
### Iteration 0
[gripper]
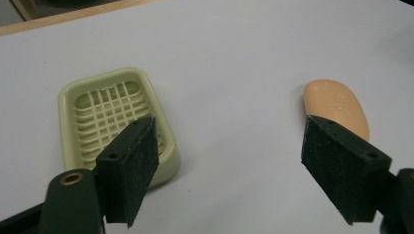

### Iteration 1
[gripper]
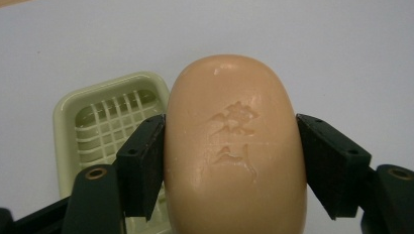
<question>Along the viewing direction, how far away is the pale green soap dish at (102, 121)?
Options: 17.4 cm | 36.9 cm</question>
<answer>17.4 cm</answer>
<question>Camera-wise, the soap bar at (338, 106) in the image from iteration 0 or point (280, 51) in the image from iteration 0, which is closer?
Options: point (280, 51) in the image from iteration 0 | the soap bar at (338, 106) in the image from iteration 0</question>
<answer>the soap bar at (338, 106) in the image from iteration 0</answer>
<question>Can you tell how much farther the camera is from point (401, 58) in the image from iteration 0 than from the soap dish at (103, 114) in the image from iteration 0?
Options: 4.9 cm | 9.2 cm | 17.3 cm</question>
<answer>9.2 cm</answer>
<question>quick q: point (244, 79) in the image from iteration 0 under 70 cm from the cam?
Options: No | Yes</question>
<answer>Yes</answer>
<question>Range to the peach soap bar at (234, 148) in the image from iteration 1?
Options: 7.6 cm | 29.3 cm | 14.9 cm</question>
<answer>7.6 cm</answer>
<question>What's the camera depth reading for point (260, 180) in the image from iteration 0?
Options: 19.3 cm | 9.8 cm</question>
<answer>19.3 cm</answer>
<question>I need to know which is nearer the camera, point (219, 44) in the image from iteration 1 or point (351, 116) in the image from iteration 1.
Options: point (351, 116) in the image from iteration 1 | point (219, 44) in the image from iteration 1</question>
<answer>point (351, 116) in the image from iteration 1</answer>
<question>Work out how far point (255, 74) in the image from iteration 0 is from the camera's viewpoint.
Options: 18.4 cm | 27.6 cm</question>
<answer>27.6 cm</answer>
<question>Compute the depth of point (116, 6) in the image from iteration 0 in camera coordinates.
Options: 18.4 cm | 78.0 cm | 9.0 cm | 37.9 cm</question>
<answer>37.9 cm</answer>
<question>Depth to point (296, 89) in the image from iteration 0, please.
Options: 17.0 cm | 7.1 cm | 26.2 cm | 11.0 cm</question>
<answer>26.2 cm</answer>
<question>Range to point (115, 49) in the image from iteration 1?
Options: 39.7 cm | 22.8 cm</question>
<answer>22.8 cm</answer>
